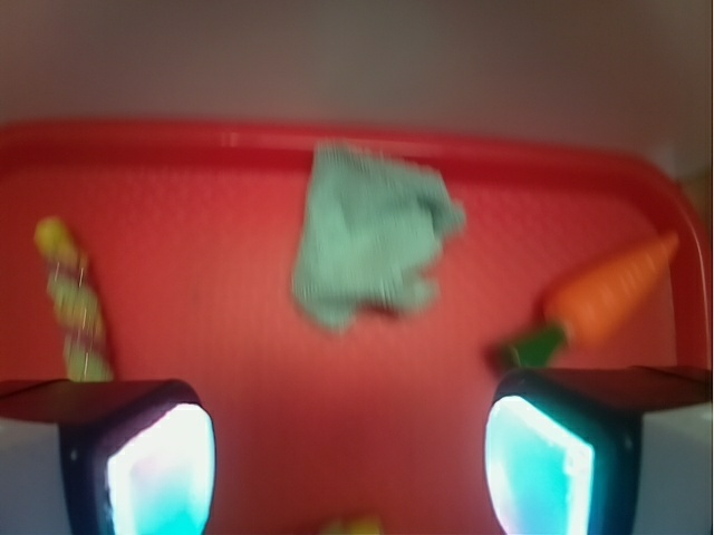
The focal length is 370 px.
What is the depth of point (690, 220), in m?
0.178
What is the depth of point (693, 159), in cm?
18.0
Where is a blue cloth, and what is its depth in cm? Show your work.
Location: (370, 236)
Opposite edges: (366, 306), (395, 160)
Size in pixels = sqrt((395 - 366)^2 + (306 - 160)^2) = 149 px
True size: about 6.5 cm
Depth = focal length * true size / size in pixels = 370 * 6.5 / 149 = 16.1 cm
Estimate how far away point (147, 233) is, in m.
0.172
